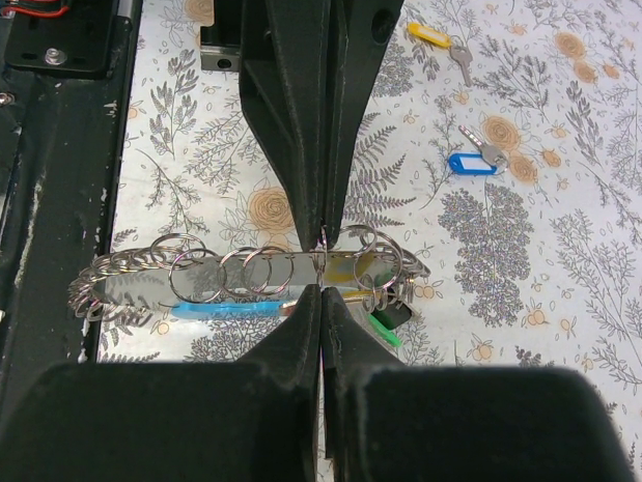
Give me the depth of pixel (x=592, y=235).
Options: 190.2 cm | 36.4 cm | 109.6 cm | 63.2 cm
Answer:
36.4 cm
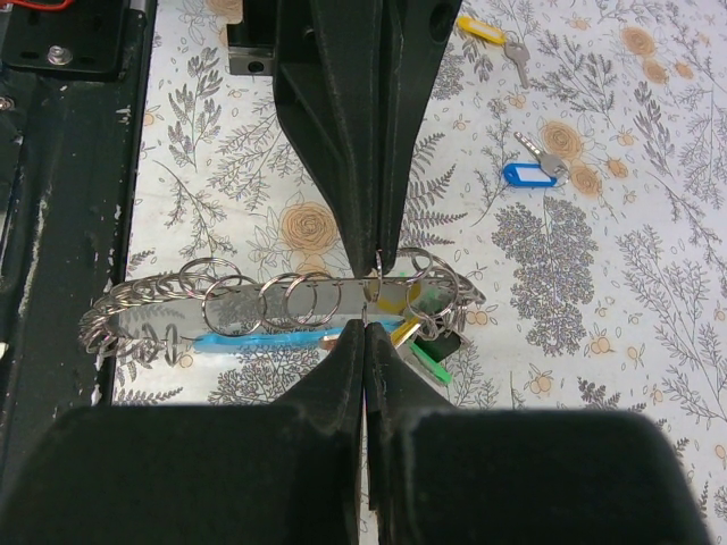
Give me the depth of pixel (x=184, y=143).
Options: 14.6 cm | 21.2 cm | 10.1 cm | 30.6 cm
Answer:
30.6 cm
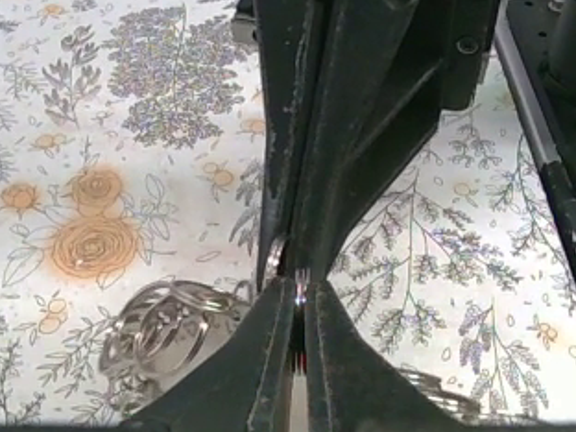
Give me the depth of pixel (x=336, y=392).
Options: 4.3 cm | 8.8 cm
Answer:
8.8 cm
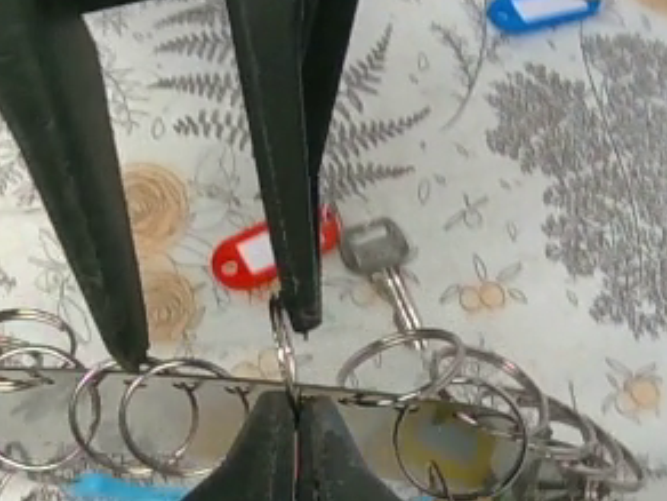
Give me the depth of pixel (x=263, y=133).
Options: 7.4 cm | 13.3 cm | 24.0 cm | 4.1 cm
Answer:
13.3 cm
